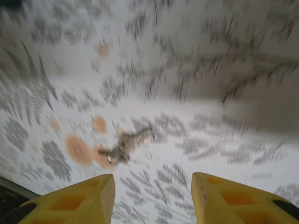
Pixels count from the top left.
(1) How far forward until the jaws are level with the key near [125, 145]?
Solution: 7.0 cm.
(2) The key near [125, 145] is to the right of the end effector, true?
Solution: No.
